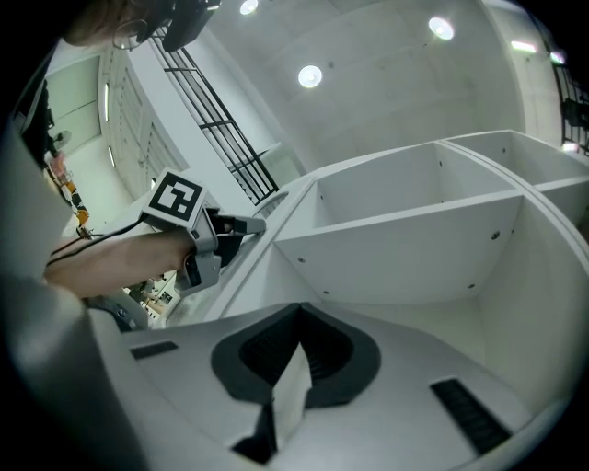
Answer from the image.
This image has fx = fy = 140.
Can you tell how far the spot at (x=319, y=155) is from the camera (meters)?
4.380 m
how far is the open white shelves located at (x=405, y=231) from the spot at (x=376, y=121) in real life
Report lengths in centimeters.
483.9 cm
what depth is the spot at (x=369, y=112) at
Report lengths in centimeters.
295.5 cm
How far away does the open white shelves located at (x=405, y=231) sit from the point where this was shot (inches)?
5.9 in
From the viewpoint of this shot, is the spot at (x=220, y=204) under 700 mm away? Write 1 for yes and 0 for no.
0
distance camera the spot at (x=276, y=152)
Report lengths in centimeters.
355.8 cm
